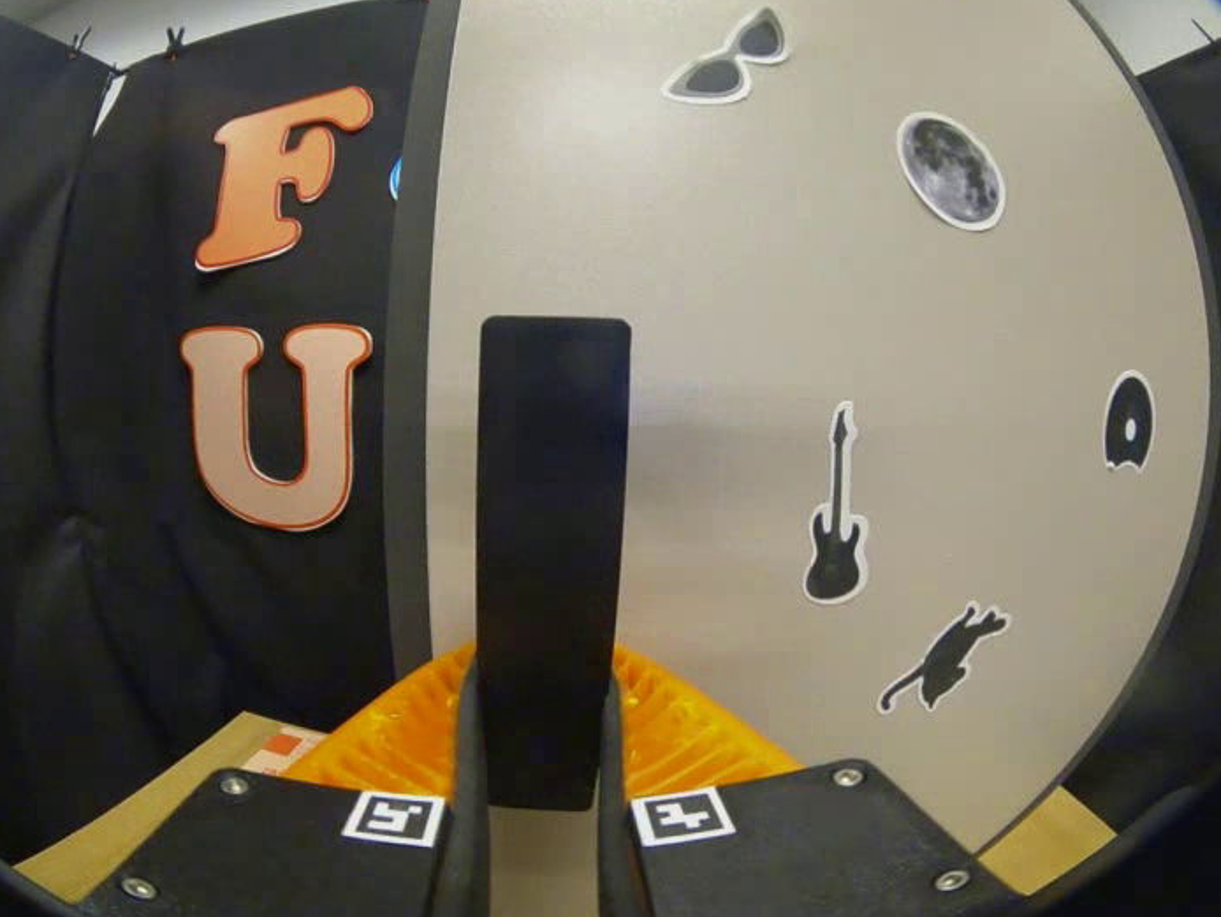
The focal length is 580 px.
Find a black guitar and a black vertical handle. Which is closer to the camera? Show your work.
Black guitar: pixel (840, 530), depth ~ 14.0 cm
Black vertical handle: pixel (558, 359), depth ~ 11.2 cm
Compare the depths: 11.2 < 14.0
Closer to the camera: black vertical handle
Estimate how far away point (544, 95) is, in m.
0.14
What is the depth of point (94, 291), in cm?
71.3
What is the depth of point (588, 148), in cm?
14.4
